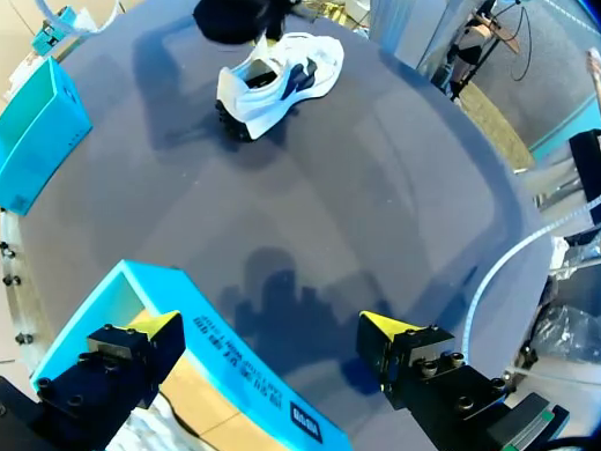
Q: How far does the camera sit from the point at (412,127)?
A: 406 millimeters
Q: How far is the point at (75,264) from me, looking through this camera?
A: 300 millimeters
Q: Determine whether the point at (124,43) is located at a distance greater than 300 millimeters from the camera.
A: Yes
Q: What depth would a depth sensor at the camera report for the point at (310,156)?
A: 374 millimeters
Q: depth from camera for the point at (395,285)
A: 336 millimeters
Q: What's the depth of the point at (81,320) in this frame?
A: 166 millimeters
